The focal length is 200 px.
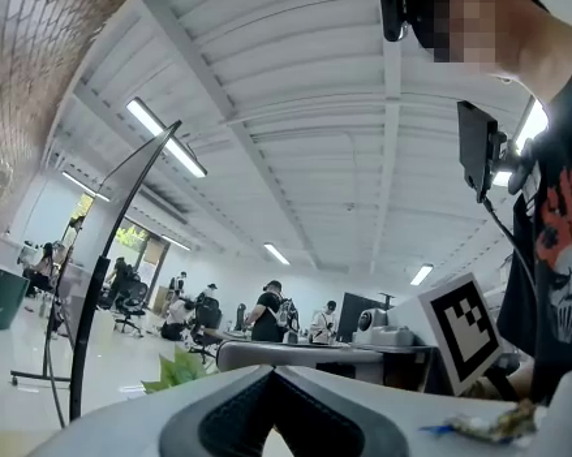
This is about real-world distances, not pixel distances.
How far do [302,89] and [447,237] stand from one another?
295.6 centimetres

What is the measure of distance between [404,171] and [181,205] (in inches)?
170.65

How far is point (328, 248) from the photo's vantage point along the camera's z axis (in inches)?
169.33

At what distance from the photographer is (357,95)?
144.9 centimetres

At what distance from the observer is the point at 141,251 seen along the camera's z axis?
4431mm

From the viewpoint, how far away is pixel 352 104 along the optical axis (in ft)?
4.684

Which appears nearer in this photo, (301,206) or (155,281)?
(301,206)

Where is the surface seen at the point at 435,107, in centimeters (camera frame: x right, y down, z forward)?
(104.9, -92.4, 113.5)

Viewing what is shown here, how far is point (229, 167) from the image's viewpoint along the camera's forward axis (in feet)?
9.490

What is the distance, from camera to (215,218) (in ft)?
13.936

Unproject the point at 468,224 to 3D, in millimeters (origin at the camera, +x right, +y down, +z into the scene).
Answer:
(2614, -171, 2236)

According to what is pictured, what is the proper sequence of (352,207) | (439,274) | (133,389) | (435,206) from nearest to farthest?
(133,389) → (435,206) → (352,207) → (439,274)

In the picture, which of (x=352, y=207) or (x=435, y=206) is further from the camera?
(x=352, y=207)

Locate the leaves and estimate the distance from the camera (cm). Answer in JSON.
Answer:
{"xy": [180, 374], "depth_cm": 20.6}

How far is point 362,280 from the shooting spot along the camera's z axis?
4118mm

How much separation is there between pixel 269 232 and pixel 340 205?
1.974m

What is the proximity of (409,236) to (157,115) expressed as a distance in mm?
4124

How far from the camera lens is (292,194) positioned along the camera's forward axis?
3072mm
